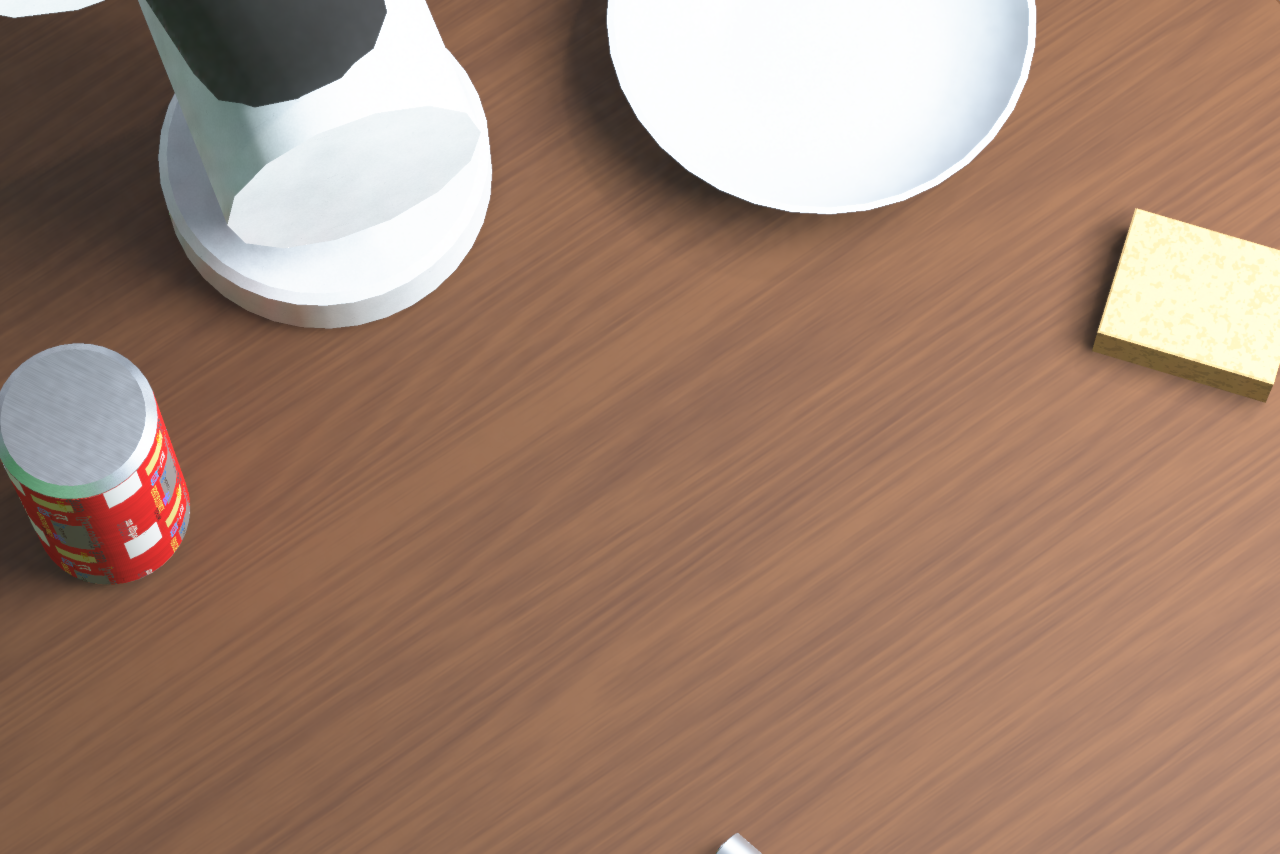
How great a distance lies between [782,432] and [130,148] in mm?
317

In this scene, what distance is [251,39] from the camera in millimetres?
1467

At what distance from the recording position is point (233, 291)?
1.67m

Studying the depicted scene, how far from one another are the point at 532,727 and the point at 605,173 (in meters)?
0.25

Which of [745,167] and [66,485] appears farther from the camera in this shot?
[745,167]

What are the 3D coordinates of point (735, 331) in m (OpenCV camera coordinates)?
(0.041, -0.041, 1.686)

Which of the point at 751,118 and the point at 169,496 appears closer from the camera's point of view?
the point at 169,496

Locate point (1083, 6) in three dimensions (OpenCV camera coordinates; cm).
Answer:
(19.9, -18.8, 173.7)

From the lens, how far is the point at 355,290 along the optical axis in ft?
5.43

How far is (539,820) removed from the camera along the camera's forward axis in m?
1.61

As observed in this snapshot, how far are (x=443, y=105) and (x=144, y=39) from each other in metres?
0.24

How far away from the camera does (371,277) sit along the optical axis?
165.7 cm

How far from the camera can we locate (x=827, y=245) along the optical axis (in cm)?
169.9

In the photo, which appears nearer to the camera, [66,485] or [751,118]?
[66,485]

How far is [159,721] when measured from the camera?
5.340 ft

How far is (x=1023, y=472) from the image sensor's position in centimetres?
166.3

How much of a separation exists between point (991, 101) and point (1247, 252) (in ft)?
0.42
